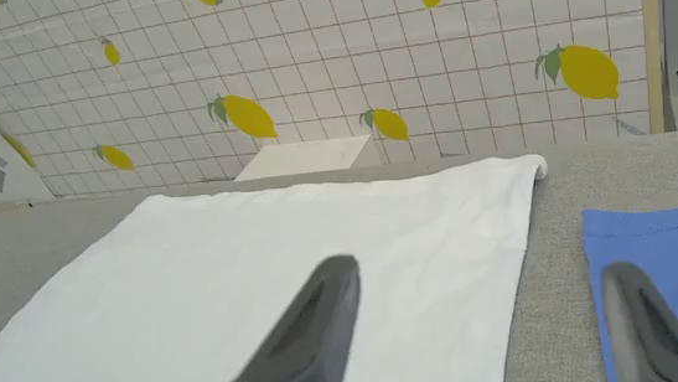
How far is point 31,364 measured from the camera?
407 millimetres

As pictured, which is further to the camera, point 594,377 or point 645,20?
point 645,20

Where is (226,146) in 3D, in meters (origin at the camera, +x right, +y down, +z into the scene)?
(-0.202, -0.081, 1.213)

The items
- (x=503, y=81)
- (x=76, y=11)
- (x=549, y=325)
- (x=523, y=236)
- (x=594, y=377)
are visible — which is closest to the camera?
(x=594, y=377)

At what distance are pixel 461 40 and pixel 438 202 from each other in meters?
0.570

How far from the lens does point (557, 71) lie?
34.40 inches

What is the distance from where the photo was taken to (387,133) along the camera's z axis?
105.8cm

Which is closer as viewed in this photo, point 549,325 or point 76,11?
point 549,325

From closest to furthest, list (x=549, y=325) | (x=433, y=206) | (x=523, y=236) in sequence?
1. (x=549, y=325)
2. (x=523, y=236)
3. (x=433, y=206)

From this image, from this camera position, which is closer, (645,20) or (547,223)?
(547,223)

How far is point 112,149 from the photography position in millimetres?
1325

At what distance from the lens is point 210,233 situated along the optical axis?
1.557ft

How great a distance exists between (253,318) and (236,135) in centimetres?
84.8

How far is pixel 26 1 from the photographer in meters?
1.168

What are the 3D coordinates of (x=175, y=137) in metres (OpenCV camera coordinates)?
(-0.299, -0.100, 1.242)

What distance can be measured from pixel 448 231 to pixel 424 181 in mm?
68

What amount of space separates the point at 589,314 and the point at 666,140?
18.0 centimetres

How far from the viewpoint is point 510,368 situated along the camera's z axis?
26.7 centimetres

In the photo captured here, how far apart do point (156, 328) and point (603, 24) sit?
70.6 centimetres

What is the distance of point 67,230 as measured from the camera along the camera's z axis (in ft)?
1.900

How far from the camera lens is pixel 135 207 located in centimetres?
57.5

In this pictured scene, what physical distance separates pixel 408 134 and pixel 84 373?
2.433 feet

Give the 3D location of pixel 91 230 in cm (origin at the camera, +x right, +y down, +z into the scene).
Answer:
(-20.3, 3.4, 56.1)
